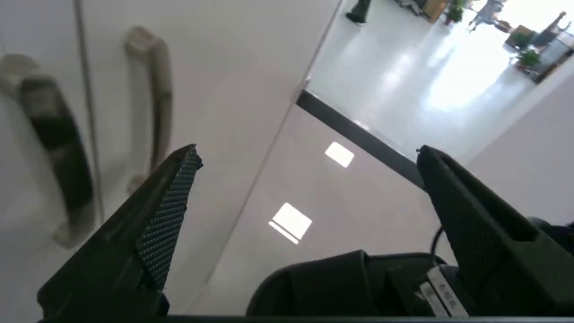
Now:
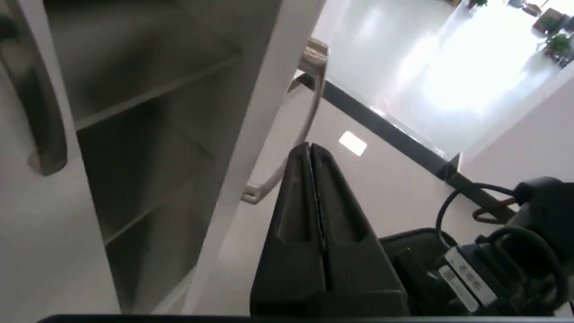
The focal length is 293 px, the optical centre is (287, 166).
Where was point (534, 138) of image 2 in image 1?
[513, 152]
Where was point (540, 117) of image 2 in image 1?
[517, 132]
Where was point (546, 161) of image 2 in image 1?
[525, 174]
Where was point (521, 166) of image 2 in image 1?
[502, 179]
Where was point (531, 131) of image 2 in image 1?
[510, 146]
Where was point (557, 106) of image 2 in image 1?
[532, 122]
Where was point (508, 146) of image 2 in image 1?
[490, 160]
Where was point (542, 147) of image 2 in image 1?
[520, 161]
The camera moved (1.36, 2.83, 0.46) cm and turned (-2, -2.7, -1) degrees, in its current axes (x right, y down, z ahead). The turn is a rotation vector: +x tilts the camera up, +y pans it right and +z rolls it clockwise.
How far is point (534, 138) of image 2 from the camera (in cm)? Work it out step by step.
Same point in image 1: (513, 152)
Lens distortion: small
With the camera's turn undone = (513, 152) rotated by (2, 2.7, 1) degrees = (537, 145)
Shift in y = 145 - 138 = 7 px, too small to triangulate
Depth ≈ 105.9 cm
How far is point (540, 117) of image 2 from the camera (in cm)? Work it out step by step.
Same point in image 1: (517, 132)
Lens distortion: small
With the camera's turn undone = (517, 132) rotated by (2, 2.7, 1) degrees = (542, 124)
Shift in y = 124 - 117 = 7 px, too small to triangulate
Depth ≈ 102.9 cm
